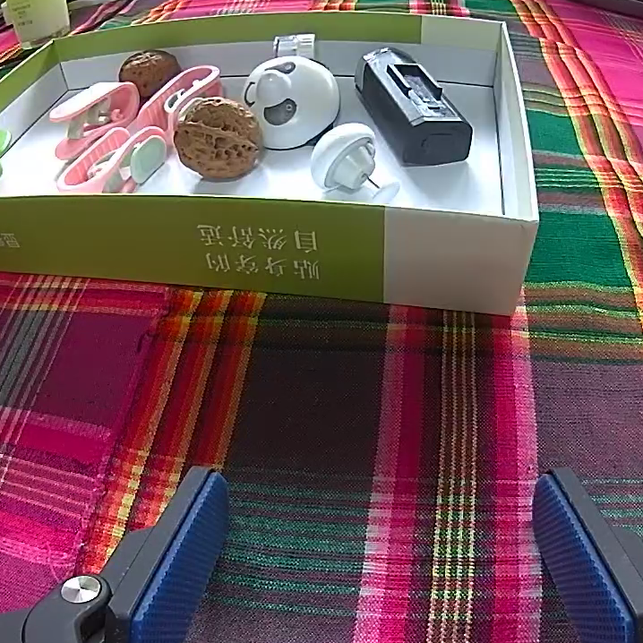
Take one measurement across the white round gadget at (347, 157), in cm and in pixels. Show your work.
Actual span ≈ 2.1 cm
Edges: (312, 157), (375, 157)
Span in the image = 375 − 312 = 63 px
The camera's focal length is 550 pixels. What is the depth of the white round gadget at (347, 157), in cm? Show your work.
Distance from the camera = focal length × actual span ÷ span in the image = 550 × 2.1 ÷ 63 = 18.3 cm
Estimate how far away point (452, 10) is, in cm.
31.4
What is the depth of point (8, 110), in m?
0.213
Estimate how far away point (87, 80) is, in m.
0.250
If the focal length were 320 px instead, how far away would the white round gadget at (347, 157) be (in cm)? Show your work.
Distance from the camera = focal length × actual span ÷ span in the image = 320 × 2.1 ÷ 63 = 10.7 cm
